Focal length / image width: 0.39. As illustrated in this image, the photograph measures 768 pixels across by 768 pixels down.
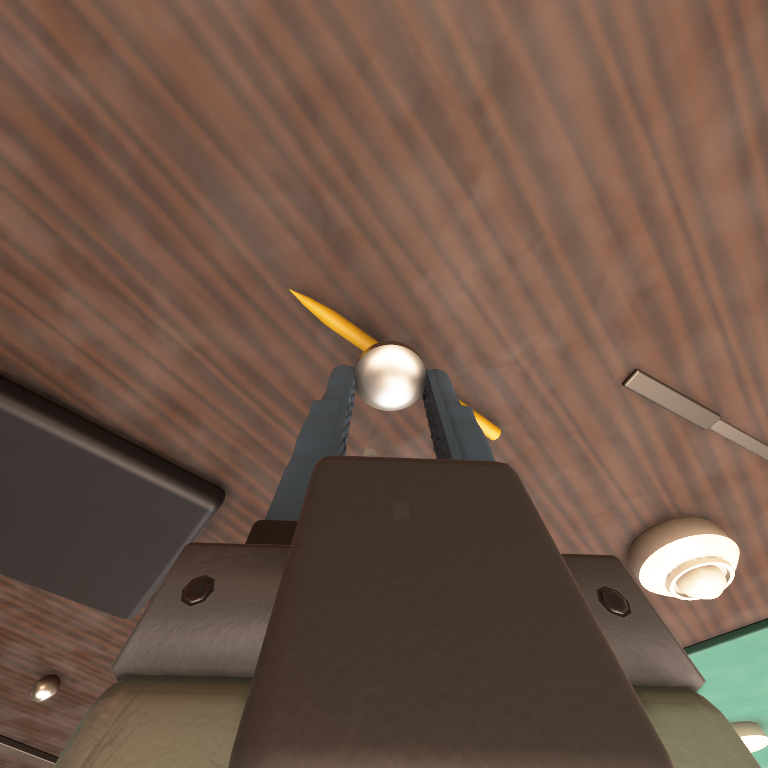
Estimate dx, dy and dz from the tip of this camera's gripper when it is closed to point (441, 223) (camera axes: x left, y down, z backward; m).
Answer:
(-0.028, -0.087, -0.010)

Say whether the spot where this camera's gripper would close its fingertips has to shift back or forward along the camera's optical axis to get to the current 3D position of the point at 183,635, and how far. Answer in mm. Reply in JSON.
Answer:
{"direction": "back", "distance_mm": 122}

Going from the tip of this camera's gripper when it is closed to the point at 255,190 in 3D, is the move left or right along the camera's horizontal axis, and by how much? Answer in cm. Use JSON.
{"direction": "left", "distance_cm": 7.0}

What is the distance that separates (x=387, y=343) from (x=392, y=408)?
3.4cm

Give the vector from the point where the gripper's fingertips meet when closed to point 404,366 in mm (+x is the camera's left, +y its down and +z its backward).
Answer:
(-7, -7, 14)

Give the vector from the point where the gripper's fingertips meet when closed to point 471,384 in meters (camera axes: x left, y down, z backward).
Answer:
(-0.056, 0.001, -0.052)

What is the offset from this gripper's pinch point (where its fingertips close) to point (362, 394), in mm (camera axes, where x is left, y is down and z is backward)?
(14, 6, 5)

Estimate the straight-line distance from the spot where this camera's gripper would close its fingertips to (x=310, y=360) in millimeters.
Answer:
69

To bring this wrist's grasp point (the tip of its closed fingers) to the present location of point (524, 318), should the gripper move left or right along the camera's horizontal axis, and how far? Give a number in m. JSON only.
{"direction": "right", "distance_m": 0.084}

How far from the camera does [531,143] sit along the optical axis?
0.163 meters

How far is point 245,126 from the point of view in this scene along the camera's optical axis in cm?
16.0

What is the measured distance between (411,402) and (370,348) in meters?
0.035

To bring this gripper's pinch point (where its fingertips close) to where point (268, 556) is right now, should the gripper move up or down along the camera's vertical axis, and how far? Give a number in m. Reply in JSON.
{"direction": "down", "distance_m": 0.031}

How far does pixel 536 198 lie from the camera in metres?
0.173

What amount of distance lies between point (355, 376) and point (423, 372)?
3.3cm

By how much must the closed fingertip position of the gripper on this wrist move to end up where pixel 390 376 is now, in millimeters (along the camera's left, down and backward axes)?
(0, -3, 11)

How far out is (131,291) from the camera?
19.4 centimetres

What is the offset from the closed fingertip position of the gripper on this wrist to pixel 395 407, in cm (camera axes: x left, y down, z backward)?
(-0.3, 1.3, 0.2)

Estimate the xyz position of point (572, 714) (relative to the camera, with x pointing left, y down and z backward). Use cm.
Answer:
(-1.4, 2.4, -2.4)

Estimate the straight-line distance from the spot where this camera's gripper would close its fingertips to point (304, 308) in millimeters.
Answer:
74
